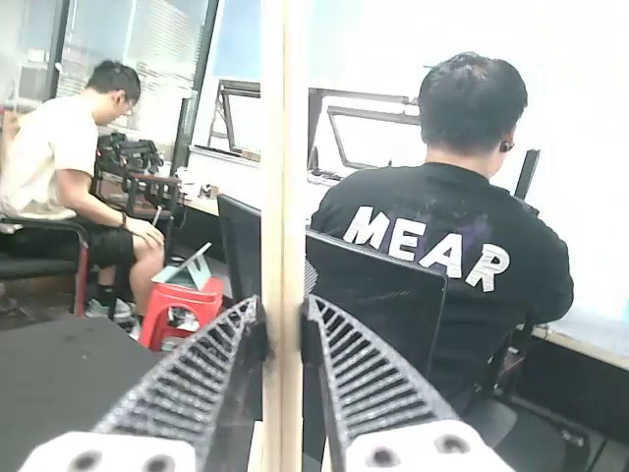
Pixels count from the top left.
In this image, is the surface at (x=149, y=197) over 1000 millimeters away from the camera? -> Yes.
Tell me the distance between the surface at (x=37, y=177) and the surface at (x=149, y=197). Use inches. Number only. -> 22.5
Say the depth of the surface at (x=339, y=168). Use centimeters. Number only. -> 280.6
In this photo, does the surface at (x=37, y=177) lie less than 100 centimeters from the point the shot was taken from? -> No.
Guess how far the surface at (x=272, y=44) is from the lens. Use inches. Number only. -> 4.6
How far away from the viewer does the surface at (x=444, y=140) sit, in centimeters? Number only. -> 79.6
